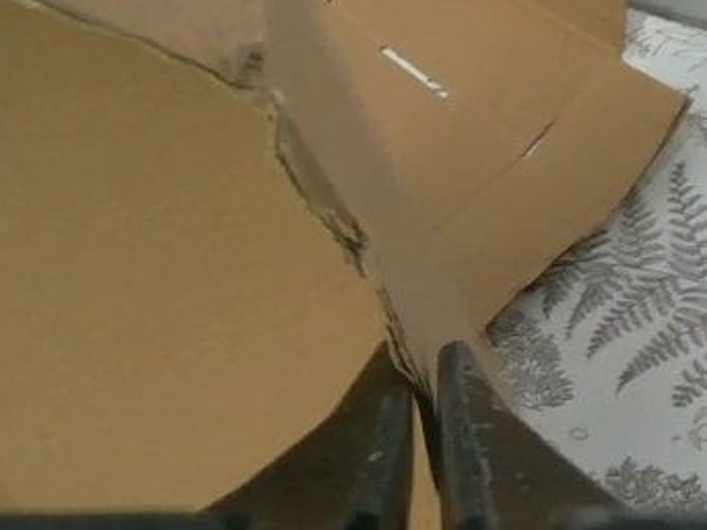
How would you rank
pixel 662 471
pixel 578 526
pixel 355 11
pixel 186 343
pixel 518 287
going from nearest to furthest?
1. pixel 578 526
2. pixel 186 343
3. pixel 662 471
4. pixel 518 287
5. pixel 355 11

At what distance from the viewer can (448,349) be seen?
0.445ft

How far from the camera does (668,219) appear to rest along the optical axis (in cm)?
34.9

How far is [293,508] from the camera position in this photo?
3.13 inches

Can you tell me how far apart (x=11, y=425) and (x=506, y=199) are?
23.4cm

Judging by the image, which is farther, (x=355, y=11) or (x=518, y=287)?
(x=355, y=11)

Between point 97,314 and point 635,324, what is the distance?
208mm

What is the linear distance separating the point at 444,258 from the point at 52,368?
205 millimetres

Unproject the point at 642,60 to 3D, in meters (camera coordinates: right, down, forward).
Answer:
(0.131, -0.093, 0.393)

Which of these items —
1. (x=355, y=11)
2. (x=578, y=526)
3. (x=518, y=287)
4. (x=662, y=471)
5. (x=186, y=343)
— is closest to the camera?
(x=578, y=526)

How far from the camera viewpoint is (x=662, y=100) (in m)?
0.366

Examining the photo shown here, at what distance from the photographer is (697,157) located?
14.03 inches

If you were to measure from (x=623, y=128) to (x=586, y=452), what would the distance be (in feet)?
0.459

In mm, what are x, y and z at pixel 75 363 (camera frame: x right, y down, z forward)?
(-64, 23, 213)

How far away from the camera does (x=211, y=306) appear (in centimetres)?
21.0

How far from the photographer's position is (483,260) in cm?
37.3

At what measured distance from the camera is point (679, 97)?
1.188ft

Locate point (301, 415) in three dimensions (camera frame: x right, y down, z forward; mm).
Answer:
(-12, 35, 211)

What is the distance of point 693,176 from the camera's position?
0.353 m

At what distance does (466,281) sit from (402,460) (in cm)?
27.9

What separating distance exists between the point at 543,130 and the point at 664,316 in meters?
0.108

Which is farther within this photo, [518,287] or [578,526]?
[518,287]

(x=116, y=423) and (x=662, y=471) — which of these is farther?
(x=662, y=471)
